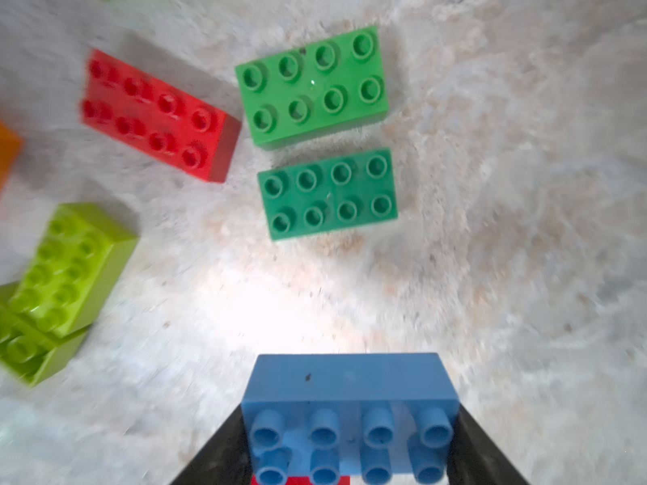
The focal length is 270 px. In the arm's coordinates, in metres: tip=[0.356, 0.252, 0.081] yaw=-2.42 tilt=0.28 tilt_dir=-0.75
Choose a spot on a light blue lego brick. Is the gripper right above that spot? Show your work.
Light blue lego brick: at (347, 416)
Where the gripper would land: (347, 410)
Offset right in the picture: about 0.000 m
Offset up in the picture: about 0.011 m (measured parallel to the ground, though from here the point appears below the landing spot)
Picture right, in the arm's axes = (cos(yaw), sin(yaw)) = (cos(-2.42), sin(-2.42)) = (-0.751, -0.661)
Picture up, in the arm's axes = (-sin(yaw), cos(yaw)) = (0.661, -0.751)
Move = offset right * picture right + offset up * picture up = 0.000 * (-0.751, -0.661) + 0.011 * (0.661, -0.751) = (0.007, -0.008) m
New position = tip + move = (0.356, 0.252) + (0.007, -0.008) = (0.363, 0.244) m
Length of the move = sqrt(0.007^2 + (-0.008)^2) = 0.011 m
Lined up (within 0.02 m)? 0.011 < 0.02, so yes
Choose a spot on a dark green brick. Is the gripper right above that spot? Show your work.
Dark green brick: at (328, 194)
Where the gripper would land: (347, 410)
Offset right in the picture: about -0.012 m
Offset up in the picture: about 0.070 m
Picture right, in the arm's axes = (cos(yaw), sin(yaw)) = (cos(-2.42), sin(-2.42)) = (-0.751, -0.661)
Picture up, in the arm's axes = (-sin(yaw), cos(yaw)) = (0.661, -0.751)
Move = offset right * picture right + offset up * picture up = -0.012 * (-0.751, -0.661) + 0.070 * (0.661, -0.751) = (0.055, -0.045) m
New position = tip + move = (0.356, 0.252) + (0.055, -0.045) = (0.411, 0.207) m
Length of the move = sqrt(0.055^2 + (-0.045)^2) = 0.071 m
Lined up (within 0.02 m)? 0.071 >= 0.02, so no
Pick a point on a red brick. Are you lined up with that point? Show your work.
Red brick: at (156, 117)
Where the gripper would land: (347, 410)
Offset right in the picture: about -0.100 m
Offset up in the picture: about 0.106 m
Picture right, in the arm's axes = (cos(yaw), sin(yaw)) = (cos(-2.42), sin(-2.42)) = (-0.751, -0.661)
Picture up, in the arm's axes = (-sin(yaw), cos(yaw)) = (0.661, -0.751)
Move = offset right * picture right + offset up * picture up = -0.100 * (-0.751, -0.661) + 0.106 * (0.661, -0.751) = (0.145, -0.014) m
New position = tip + move = (0.356, 0.252) + (0.145, -0.014) = (0.501, 0.238) m
Length of the move = sqrt(0.145^2 + (-0.014)^2) = 0.146 m
Lined up (within 0.02 m)? 0.146 >= 0.02, so no
